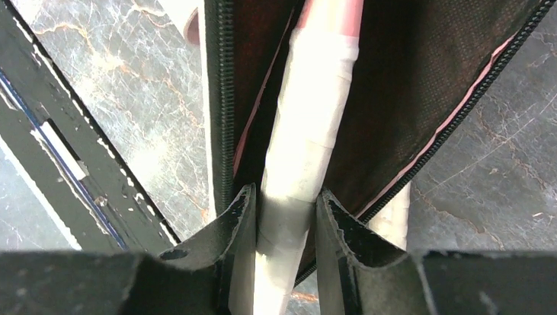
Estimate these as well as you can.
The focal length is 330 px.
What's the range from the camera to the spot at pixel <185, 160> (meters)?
0.297 meters
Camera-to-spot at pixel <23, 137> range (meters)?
0.361 meters
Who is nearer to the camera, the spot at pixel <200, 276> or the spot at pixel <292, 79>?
the spot at pixel <200, 276>
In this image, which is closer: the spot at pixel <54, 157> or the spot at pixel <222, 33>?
the spot at pixel <222, 33>
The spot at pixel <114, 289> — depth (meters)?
0.033 meters
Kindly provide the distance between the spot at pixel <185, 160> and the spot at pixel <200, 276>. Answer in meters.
0.259 meters
